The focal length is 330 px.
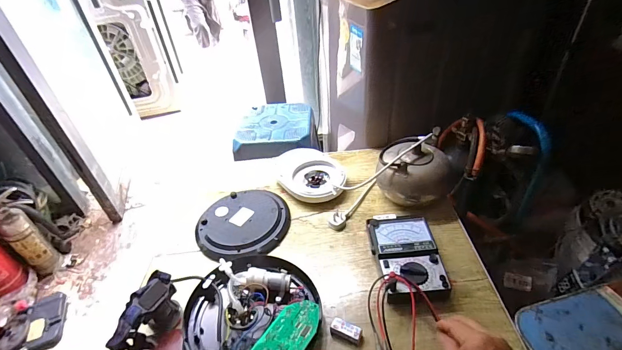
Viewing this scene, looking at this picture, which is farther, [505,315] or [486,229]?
[486,229]

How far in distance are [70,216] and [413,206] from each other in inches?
57.93

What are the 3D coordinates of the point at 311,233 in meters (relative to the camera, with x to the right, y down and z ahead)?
(0.001, 0.129, 0.724)

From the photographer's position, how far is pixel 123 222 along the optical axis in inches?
57.58

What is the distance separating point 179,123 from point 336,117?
1.529m

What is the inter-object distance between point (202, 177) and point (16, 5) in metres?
1.040

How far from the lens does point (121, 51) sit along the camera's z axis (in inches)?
81.01

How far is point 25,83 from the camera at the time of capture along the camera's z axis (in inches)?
44.75

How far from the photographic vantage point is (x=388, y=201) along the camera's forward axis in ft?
2.536

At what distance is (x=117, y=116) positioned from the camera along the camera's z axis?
6.560 ft

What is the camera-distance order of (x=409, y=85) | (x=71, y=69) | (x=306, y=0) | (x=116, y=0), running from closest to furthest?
(x=409, y=85), (x=306, y=0), (x=71, y=69), (x=116, y=0)

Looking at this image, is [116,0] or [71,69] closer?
[71,69]

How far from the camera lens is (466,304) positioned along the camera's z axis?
565 millimetres

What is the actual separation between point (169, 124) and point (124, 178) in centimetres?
78.3

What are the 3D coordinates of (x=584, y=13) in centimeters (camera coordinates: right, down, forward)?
(68.5, -40.3, 82.6)

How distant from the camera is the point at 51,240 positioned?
1.309 m

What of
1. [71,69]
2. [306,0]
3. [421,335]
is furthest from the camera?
[71,69]

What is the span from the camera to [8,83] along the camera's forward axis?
1.158 m

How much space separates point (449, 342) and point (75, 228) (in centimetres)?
154.6

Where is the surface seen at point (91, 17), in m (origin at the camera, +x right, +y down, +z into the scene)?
(-1.157, -0.829, 1.741)

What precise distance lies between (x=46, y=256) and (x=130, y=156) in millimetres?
740

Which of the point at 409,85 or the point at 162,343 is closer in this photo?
the point at 162,343

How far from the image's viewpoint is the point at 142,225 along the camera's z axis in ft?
4.736
